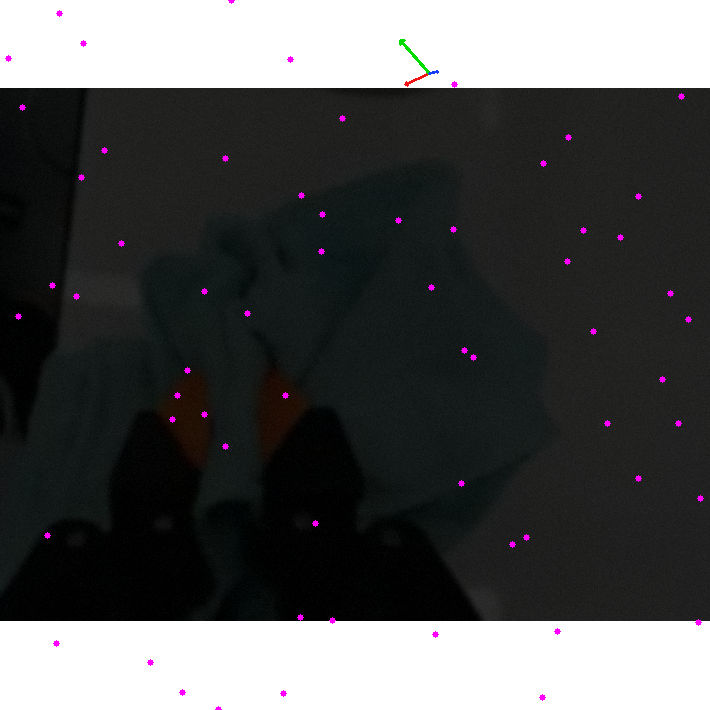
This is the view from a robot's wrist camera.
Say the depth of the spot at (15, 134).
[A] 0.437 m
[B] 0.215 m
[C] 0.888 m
C
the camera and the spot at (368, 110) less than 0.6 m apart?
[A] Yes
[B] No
A
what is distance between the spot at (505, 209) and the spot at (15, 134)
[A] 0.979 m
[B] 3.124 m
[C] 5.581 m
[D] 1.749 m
A
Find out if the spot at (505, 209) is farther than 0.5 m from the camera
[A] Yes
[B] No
B
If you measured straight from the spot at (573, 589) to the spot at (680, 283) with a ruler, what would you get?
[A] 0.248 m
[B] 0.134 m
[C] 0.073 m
B
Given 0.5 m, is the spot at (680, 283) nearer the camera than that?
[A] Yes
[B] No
A
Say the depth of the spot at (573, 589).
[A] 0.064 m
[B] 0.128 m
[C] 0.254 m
C
